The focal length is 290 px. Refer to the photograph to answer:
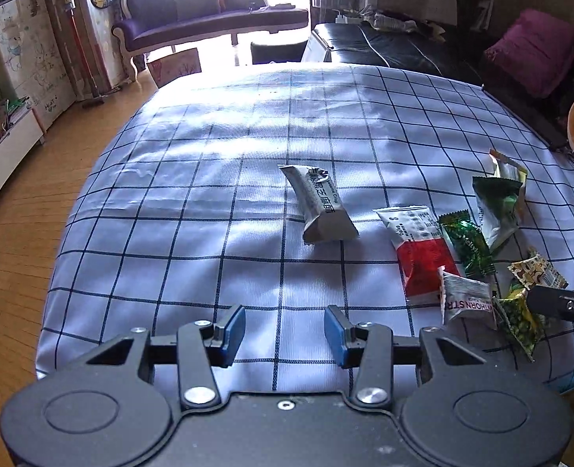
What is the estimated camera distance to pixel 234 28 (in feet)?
6.476

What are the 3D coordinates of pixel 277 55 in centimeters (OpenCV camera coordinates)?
(-5.4, -103.9, 150.5)

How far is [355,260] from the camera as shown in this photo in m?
0.200

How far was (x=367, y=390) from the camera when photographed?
2.38 inches

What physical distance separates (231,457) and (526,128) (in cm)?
50.1

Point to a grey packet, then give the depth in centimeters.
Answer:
(322, 205), 20.2 centimeters

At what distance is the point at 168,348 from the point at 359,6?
2511 mm

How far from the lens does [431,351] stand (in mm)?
75

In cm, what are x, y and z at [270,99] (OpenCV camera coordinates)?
(-2.0, -16.0, 32.8)

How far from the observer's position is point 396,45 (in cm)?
126.6

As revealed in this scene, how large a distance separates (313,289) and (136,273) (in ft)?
0.419

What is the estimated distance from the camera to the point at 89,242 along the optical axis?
0.210 meters

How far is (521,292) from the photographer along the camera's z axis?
0.491 feet

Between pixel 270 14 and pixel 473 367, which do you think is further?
pixel 270 14

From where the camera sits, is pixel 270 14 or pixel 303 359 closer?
pixel 303 359

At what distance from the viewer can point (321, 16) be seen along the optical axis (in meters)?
1.899

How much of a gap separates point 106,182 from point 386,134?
0.958ft

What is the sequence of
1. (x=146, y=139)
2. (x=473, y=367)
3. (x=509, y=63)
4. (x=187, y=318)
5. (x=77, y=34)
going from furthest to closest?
1. (x=77, y=34)
2. (x=509, y=63)
3. (x=146, y=139)
4. (x=187, y=318)
5. (x=473, y=367)
